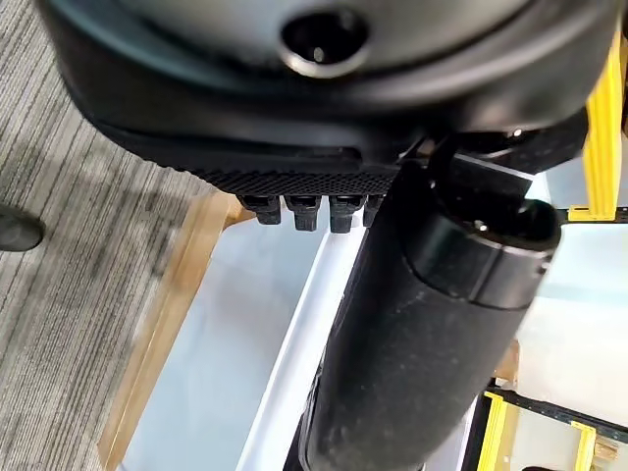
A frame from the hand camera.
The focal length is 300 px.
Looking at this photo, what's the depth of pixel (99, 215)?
49.0 centimetres
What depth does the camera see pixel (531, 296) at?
6.1 centimetres
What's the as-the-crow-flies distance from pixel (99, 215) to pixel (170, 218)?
10.5 centimetres
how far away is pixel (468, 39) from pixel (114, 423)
68.8 centimetres
